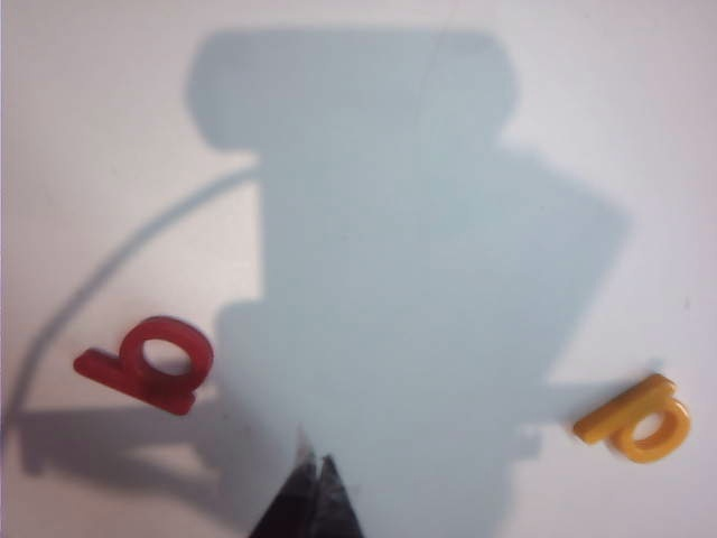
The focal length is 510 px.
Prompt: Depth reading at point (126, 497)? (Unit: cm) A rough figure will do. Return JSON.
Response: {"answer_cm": 15}

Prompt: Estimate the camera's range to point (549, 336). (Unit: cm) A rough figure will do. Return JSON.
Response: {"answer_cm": 15}

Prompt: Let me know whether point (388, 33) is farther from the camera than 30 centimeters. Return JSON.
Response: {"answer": false}

